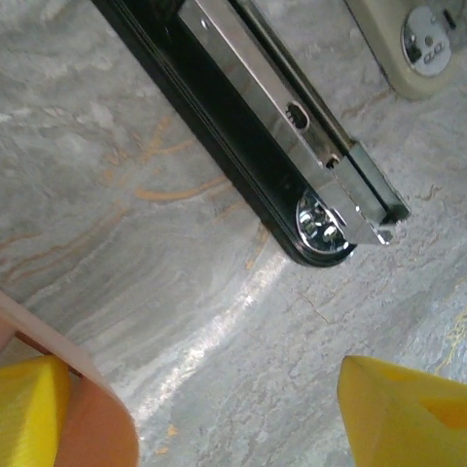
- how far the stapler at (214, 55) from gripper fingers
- Something like 3.6 in.
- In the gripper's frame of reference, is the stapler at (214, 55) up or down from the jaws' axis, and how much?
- Go 2.8 in up.
